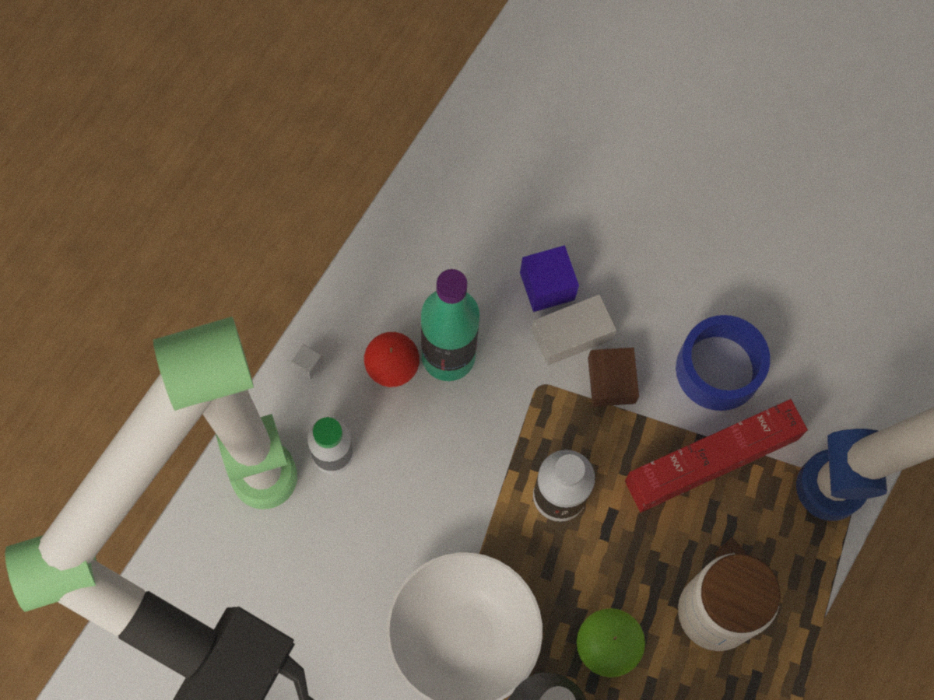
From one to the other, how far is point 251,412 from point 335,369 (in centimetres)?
41.9

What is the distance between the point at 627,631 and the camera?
1537 mm

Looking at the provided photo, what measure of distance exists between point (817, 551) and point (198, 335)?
0.825 m

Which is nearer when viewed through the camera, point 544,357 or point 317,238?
point 544,357

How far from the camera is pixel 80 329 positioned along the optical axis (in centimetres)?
255.4

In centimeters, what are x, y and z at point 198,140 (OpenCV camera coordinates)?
(-47.0, -36.7, 266.4)

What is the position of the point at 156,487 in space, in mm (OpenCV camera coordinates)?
(-505, 223, 2475)

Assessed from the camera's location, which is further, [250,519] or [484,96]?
[484,96]

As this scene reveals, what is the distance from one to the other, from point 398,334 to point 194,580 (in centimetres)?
33.8

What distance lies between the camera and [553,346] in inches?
65.15

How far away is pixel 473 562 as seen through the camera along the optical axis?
1579mm

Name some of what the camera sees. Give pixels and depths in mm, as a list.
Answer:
- cube [549,278]: 1664 mm
- box [715,455]: 1611 mm

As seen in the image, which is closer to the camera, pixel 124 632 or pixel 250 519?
pixel 124 632

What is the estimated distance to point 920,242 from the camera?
174.2cm

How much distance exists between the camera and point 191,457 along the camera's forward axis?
2492 millimetres

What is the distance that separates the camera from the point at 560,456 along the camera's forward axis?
1.552 meters

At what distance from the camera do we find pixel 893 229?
5.727 ft

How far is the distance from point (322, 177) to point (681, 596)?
128.5cm
